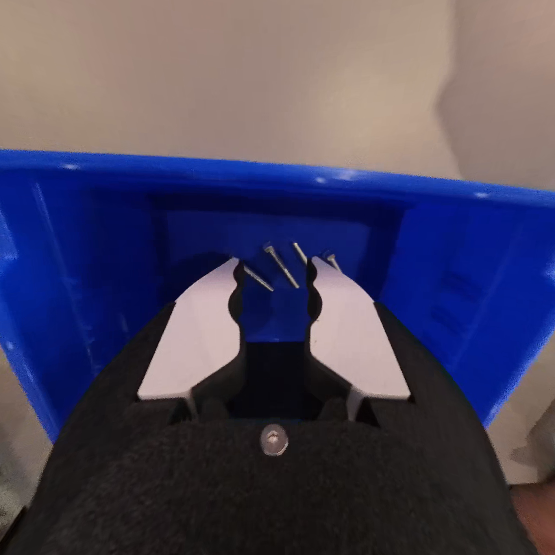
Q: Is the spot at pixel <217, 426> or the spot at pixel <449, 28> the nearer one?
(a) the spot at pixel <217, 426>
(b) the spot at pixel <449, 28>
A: (a) the spot at pixel <217, 426>
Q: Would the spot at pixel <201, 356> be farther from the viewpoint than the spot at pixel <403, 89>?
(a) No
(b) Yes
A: (a) No
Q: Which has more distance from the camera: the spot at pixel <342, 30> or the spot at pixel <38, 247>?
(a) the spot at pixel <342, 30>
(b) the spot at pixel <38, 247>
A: (a) the spot at pixel <342, 30>
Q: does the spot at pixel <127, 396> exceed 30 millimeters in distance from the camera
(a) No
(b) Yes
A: (b) Yes
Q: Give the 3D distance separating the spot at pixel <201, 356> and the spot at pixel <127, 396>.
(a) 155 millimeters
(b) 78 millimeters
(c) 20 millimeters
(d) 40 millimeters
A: (c) 20 millimeters
